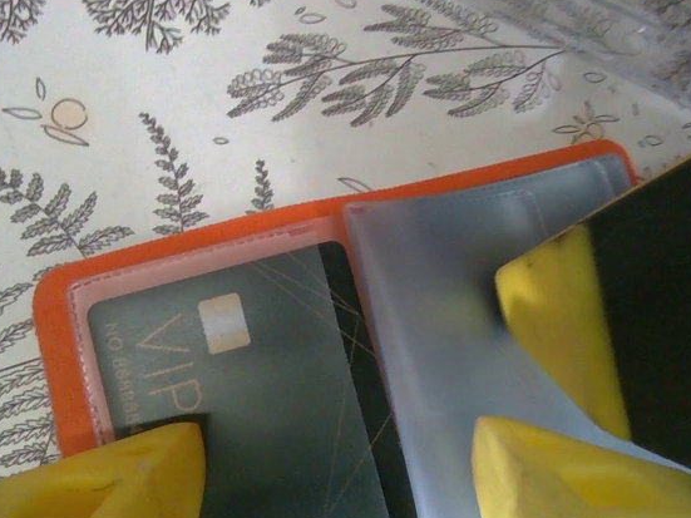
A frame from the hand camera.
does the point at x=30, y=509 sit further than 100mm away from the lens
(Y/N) N
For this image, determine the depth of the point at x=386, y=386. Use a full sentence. Measured from the camera, the point at x=386, y=386 is 105mm away.
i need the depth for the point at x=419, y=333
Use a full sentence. The depth of the point at x=419, y=333 is 111mm.
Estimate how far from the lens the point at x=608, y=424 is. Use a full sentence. The estimated depth of the point at x=608, y=424 from the camera is 78mm.
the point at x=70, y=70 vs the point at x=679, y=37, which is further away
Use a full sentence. Seen from the camera, of the point at x=70, y=70 and the point at x=679, y=37 the further one is the point at x=679, y=37.
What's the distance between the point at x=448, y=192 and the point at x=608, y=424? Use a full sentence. Between the point at x=448, y=192 and the point at x=608, y=424, the distance is 62mm.
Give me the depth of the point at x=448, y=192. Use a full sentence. The point at x=448, y=192 is at a depth of 119mm.
